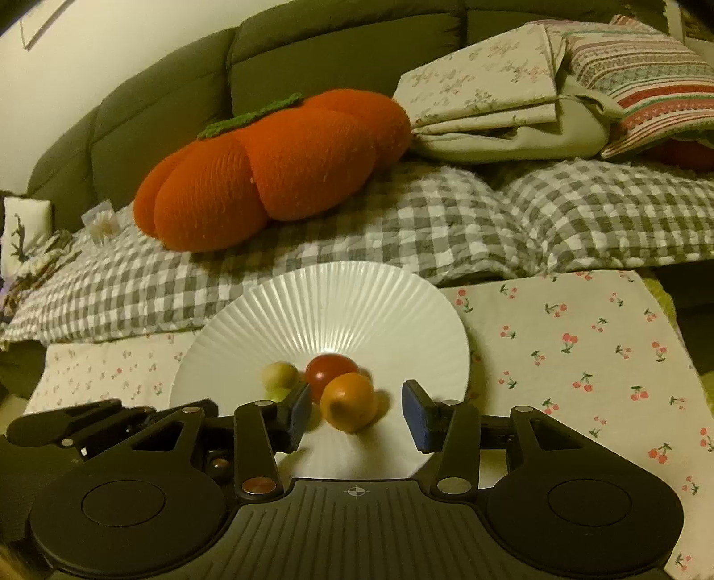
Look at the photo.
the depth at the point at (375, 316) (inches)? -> 10.2
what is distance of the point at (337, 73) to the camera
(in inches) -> 24.4
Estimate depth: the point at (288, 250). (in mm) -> 327
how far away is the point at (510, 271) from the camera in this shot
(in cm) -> 25.7
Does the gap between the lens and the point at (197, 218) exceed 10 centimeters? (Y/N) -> Y
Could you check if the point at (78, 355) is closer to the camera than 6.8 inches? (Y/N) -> N
